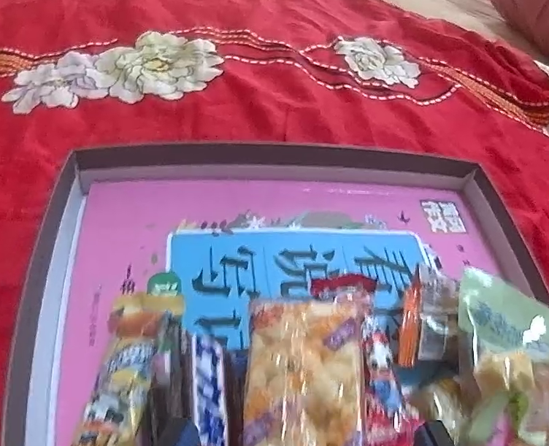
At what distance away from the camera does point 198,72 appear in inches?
15.49

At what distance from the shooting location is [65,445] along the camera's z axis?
17.8 cm

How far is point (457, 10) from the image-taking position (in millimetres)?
695

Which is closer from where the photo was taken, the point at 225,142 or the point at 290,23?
the point at 225,142

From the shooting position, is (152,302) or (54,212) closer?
(152,302)

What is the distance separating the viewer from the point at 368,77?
0.43 m

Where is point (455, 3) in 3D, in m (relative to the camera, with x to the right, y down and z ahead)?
(0.323, -0.431, 0.732)

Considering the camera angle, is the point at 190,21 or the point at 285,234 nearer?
the point at 285,234

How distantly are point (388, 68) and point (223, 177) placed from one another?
255mm

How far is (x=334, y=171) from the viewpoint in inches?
12.69

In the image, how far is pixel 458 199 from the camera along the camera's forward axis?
33.6cm

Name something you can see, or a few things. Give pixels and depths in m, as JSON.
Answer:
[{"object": "red pack", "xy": [382, 389], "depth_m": 0.184}, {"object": "yellow cartoon pack", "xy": [112, 396], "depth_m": 0.176}, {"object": "grey tray", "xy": [43, 279], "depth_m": 0.226}, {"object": "dark bar", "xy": [215, 404], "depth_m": 0.166}, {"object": "green bag", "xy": [514, 352], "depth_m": 0.192}]

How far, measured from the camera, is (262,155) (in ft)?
1.01

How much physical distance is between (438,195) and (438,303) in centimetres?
12.6

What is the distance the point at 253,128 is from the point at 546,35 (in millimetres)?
574

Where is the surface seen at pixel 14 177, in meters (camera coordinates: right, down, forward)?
(-0.187, -0.041, 0.288)

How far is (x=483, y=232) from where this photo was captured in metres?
0.32

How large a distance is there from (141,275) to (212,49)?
0.875 ft
